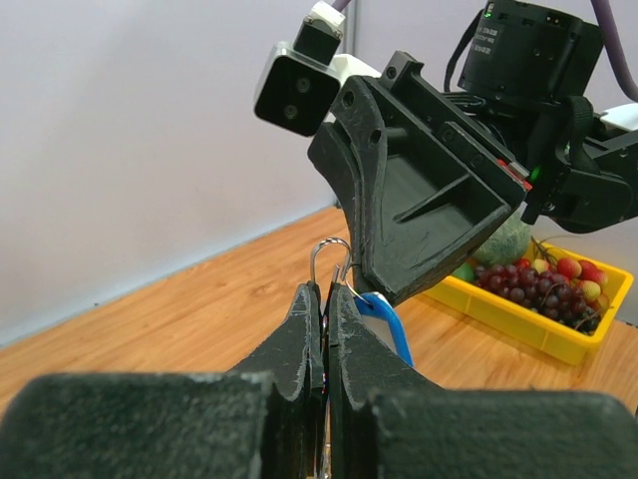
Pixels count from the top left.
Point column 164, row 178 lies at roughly 75.6 centimetres from the camera.
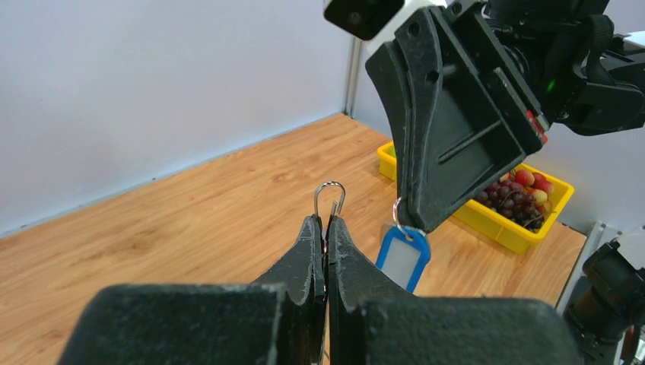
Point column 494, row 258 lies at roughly 60.3 centimetres from the camera.
